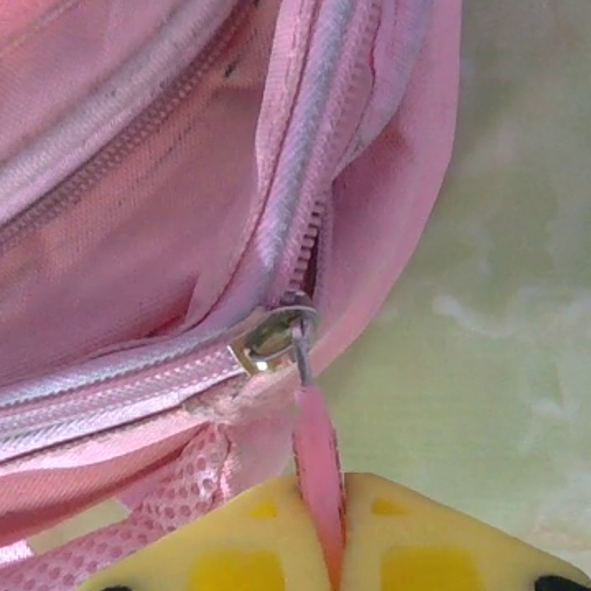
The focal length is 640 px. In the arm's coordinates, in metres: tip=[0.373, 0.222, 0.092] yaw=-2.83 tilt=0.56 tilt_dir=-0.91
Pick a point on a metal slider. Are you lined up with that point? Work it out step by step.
Metal slider: at (275, 333)
Spot straight below the gripper: (392, 421)
Offset right in the picture: about -0.010 m
Offset up in the picture: about 0.026 m
Picture right, in the arm's axes = (cos(yaw), sin(yaw)) = (cos(-2.83), sin(-2.83)) = (-0.952, -0.307)
Picture up, in the arm's axes = (-sin(yaw), cos(yaw)) = (0.307, -0.952)
Move = offset right * picture right + offset up * picture up = -0.010 * (-0.952, -0.307) + 0.026 * (0.307, -0.952) = (0.018, -0.022) m
New position = tip + move = (0.373, 0.222) + (0.018, -0.022) = (0.391, 0.200) m
Length of the move = sqrt(0.018^2 + (-0.022)^2) = 0.028 m
Lined up (within 0.02 m)? 0.028 >= 0.02, so no
